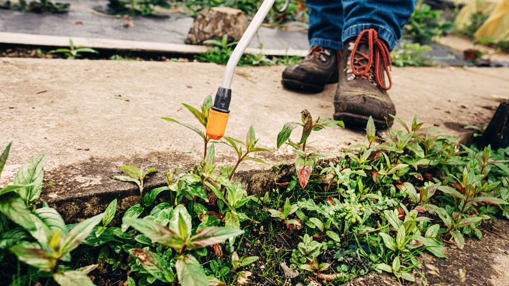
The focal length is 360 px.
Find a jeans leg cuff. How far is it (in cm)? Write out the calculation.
Pixel: (379, 30)
Endpoints: (344, 30), (395, 37)
Size in pixels = √((395 − 344)² + (37 − 30)²) = 51 px
Actual size ≈ 10.5 cm
Depth = focal length × actual size ÷ size in pixels = 360 × 10.5 ÷ 51 = 74.1 cm
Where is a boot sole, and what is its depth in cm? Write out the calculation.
Pixel: (360, 120)
Endpoints: (334, 117), (391, 125)
Size in pixels = √((391 − 334)² + (125 − 117)²) = 58 px
Actual size ≈ 10.8 cm
Depth = focal length × actual size ÷ size in pixels = 360 × 10.8 ÷ 58 = 67.0 cm
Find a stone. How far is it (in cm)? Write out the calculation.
Pixel: (217, 25)
Endpoints: (187, 34), (246, 18)
Size in pixels = √((246 − 187)² + (34 − 18)²) = 61 px
Actual size ≈ 19.7 cm
Depth = focal length × actual size ÷ size in pixels = 360 × 19.7 ÷ 61 = 116.3 cm
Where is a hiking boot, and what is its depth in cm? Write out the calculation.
Pixel: (364, 82)
Endpoints: (363, 127), (365, 30)
Size in pixels = √((365 − 363)² + (127 − 30)²) = 97 px
Actual size ≈ 19.2 cm
Depth = focal length × actual size ÷ size in pixels = 360 × 19.2 ÷ 97 = 71.3 cm
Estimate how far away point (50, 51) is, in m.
0.91
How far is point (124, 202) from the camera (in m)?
0.47
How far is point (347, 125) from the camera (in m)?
0.70
